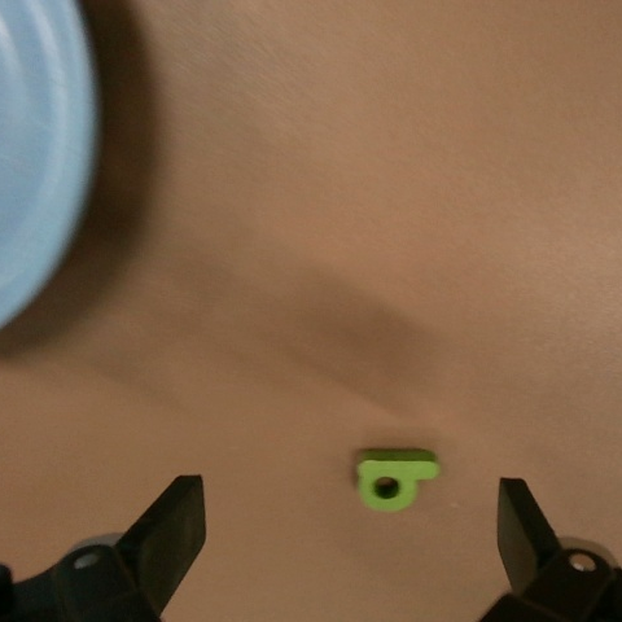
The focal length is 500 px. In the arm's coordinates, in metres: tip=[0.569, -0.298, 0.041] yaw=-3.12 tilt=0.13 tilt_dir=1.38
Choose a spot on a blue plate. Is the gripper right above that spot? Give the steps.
Blue plate: pixel (29, 71)
Going straight down, the gripper lands at: (360, 441)
Offset right in the image ≈ -0.109 m
Offset up in the image ≈ 0.144 m
Image right, in the arm's axes = (cos(yaw), sin(yaw)) = (cos(-3.12), sin(-3.12)) = (-1.000, -0.022)
Image up, in the arm's axes = (-sin(yaw), cos(yaw)) = (0.022, -1.000)
Move = offset right × image right + offset up × image up = -0.109 × (-1.000, -0.022) + 0.144 × (0.022, -1.000) = (0.112, -0.142) m
Goal = tip + move = (0.569, -0.298) + (0.112, -0.142) = (0.681, -0.440) m
Distance to move = √(0.112² + (-0.142)²) = 0.181 m
Lined up (within 0.02 m)? 0.181 ≥ 0.02, so no
